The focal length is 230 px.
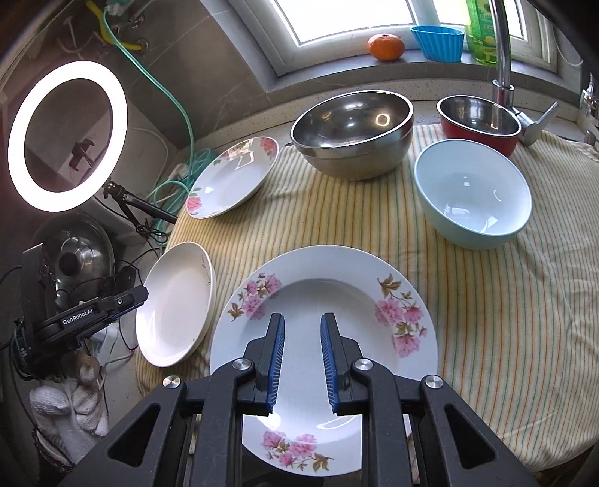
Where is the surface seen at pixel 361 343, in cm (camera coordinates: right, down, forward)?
(5.0, 6.8, 17.4)

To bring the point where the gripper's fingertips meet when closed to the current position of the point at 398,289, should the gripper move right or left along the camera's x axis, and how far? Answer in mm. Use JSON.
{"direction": "right", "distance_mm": 73}

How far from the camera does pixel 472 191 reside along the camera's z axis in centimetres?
16.3

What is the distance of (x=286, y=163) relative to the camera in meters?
0.33

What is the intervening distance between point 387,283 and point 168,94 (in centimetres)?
47.7

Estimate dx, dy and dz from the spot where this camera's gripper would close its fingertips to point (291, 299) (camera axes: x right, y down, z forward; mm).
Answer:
(-10, 2, 85)

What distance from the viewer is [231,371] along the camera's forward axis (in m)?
0.07

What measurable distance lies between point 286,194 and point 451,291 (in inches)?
8.81

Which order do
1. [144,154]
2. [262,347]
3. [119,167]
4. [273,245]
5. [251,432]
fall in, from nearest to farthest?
[262,347]
[251,432]
[273,245]
[119,167]
[144,154]

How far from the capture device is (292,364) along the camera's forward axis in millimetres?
191

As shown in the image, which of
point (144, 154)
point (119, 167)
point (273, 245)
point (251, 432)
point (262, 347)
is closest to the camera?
point (262, 347)

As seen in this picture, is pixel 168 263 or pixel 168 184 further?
pixel 168 184

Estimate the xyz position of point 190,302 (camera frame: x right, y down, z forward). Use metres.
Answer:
(-0.151, 0.059, 0.287)

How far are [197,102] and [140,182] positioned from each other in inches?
10.17

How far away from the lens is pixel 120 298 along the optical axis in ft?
0.60

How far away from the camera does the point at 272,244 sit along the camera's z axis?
0.27 m

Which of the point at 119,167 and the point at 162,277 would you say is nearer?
the point at 162,277

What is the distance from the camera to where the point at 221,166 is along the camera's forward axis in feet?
1.25

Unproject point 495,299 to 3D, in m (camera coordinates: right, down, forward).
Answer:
(0.167, 0.035, 0.144)

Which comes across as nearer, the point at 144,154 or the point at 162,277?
the point at 162,277

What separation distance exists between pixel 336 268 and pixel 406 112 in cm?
18.6

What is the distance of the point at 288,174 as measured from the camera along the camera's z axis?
317 millimetres

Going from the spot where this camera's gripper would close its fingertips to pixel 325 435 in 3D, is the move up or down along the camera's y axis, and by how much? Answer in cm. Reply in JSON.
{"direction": "down", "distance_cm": 10.5}

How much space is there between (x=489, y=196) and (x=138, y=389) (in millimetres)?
539

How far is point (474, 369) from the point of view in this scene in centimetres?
12.9

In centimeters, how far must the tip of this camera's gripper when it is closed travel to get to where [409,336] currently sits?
8.2

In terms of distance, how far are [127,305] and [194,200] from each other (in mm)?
218
